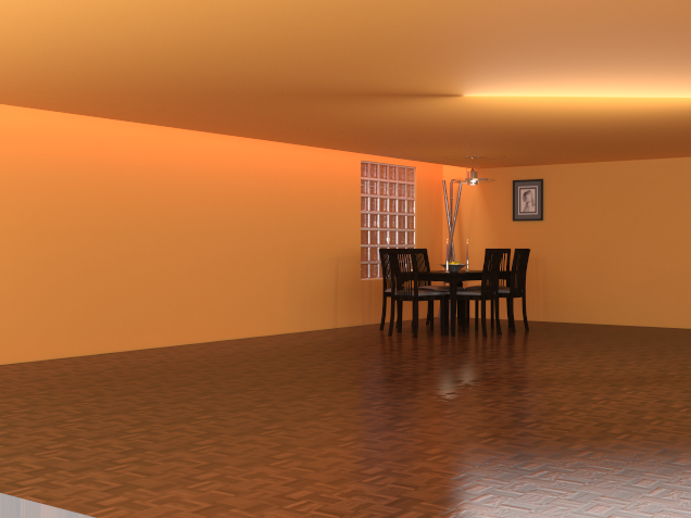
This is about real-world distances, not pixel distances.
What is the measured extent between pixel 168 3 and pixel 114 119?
12.9ft

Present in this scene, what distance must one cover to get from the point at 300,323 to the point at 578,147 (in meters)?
3.04

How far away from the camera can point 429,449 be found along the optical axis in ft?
12.6

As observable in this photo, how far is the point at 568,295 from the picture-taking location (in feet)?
34.2

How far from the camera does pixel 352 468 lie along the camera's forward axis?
11.5ft

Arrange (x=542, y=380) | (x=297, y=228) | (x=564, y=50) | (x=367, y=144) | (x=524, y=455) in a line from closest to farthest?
(x=524, y=455), (x=564, y=50), (x=542, y=380), (x=367, y=144), (x=297, y=228)

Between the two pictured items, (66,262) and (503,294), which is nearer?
(66,262)

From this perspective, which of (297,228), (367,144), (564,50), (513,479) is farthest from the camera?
(297,228)

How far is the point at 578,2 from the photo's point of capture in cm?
359

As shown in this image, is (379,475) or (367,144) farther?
(367,144)

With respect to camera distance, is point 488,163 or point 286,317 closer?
point 286,317

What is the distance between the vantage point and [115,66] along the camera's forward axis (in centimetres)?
482

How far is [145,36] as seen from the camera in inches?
163

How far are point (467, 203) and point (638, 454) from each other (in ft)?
24.7

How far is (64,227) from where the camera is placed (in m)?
6.98

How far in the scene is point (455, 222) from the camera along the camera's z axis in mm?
11255

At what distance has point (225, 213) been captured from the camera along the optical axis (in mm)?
8356

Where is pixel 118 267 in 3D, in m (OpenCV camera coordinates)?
(-1.75, 0.07, 7.40)

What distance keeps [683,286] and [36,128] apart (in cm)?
642

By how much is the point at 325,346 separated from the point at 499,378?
2.17 meters

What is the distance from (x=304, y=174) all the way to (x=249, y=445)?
5.57 meters

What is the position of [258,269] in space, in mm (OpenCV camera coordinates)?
(-792, 98, 8705)

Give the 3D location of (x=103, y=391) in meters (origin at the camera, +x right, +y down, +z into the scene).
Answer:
(-1.35, 0.74, 5.36)
